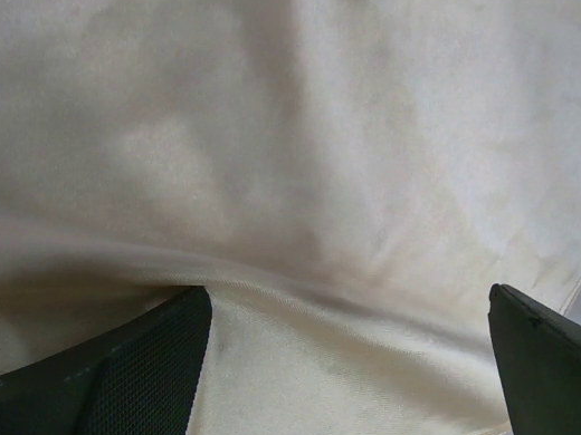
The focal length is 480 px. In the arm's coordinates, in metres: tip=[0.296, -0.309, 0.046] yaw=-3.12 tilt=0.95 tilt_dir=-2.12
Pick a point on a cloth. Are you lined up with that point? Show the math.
Cloth: pixel (349, 143)
Going straight down, the gripper lands at: (295, 280)
Offset right in the image ≈ 0.023 m
Offset up in the image ≈ 0.051 m
Image right, in the arm's axes = (cos(yaw), sin(yaw)) = (cos(-3.12), sin(-3.12)) = (-1.000, -0.022)
Image up, in the arm's axes = (-sin(yaw), cos(yaw)) = (0.022, -1.000)
Move = offset right × image right + offset up × image up = 0.023 × (-1.000, -0.022) + 0.051 × (0.022, -1.000) = (-0.022, -0.052) m
New position = tip + move = (0.296, -0.309) + (-0.022, -0.052) = (0.274, -0.361) m
Distance to move = √((-0.022)² + (-0.052)²) = 0.056 m
Lined up (within 0.02 m)? 0.056 ≥ 0.02, so no
